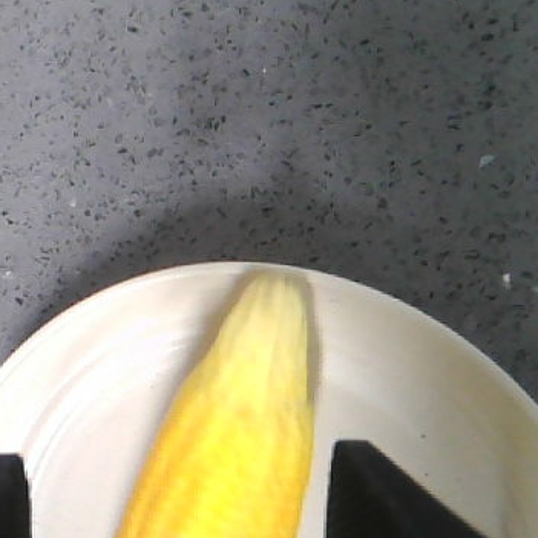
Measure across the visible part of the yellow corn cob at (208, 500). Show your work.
Real span ~ 4.1 cm
Edges: (139, 480), (296, 527)
Span in the image = sqrt((296 - 139)**2 + (527 - 480)**2) = 164 px
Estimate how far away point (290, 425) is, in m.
0.188
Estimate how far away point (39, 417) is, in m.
0.224
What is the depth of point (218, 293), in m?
0.204
